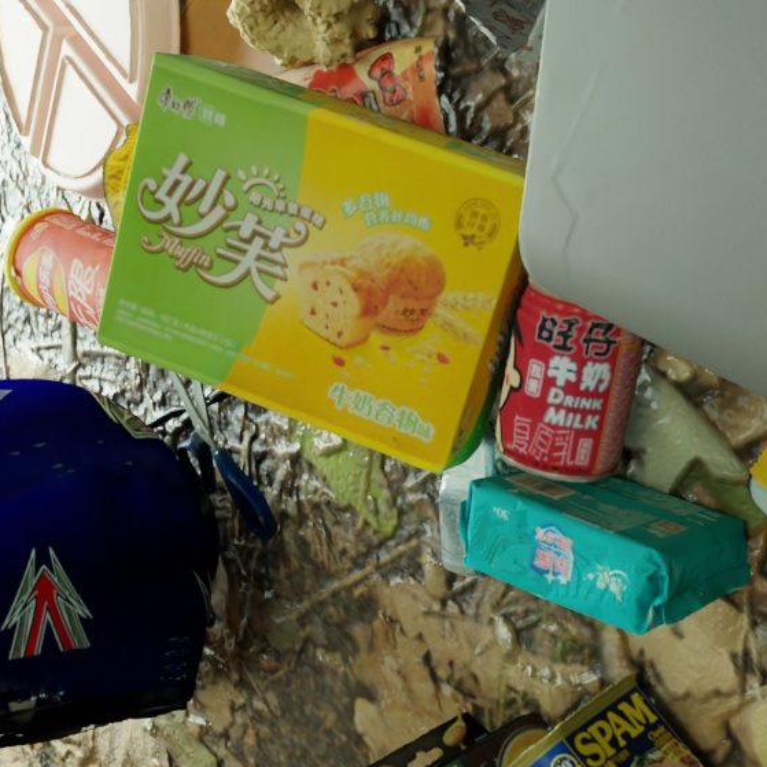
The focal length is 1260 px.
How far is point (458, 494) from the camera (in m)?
0.703
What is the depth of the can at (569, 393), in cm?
63.5
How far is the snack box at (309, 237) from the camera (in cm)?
65.8
